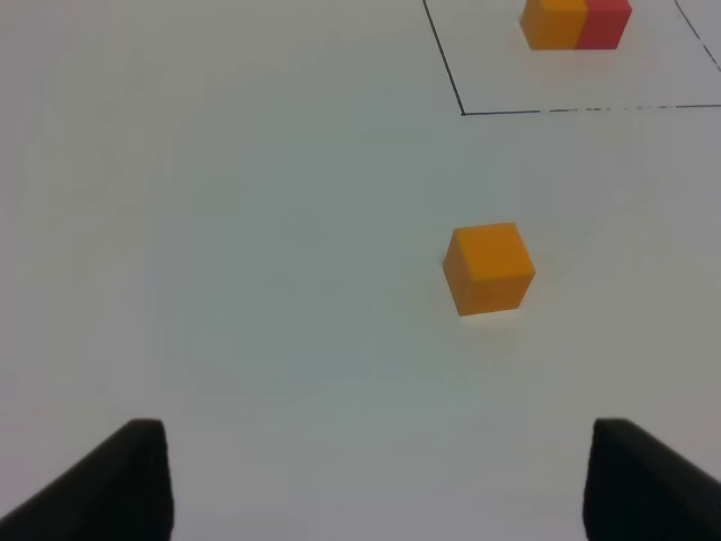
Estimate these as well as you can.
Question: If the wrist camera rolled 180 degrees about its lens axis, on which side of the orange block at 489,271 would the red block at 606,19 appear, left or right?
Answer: left

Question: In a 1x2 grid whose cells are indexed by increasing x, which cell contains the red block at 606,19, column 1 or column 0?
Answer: column 1

